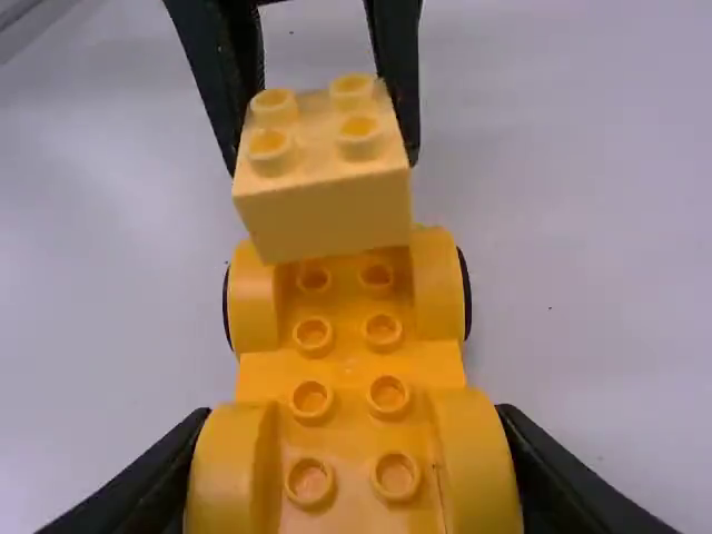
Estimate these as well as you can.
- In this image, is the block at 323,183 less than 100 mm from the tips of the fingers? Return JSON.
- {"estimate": true}
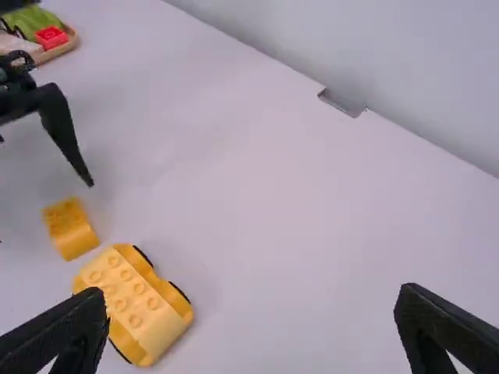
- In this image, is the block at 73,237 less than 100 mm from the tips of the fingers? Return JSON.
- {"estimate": false}
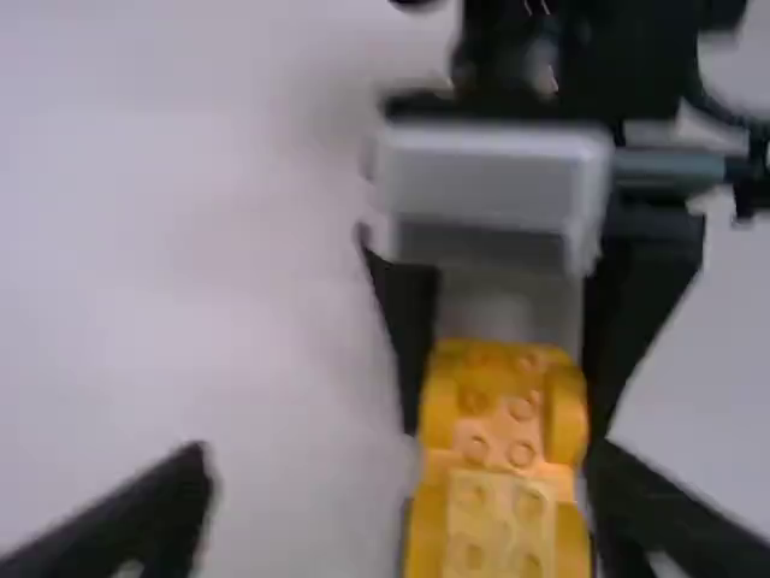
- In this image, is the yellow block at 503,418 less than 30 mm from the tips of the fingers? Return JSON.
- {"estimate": false}
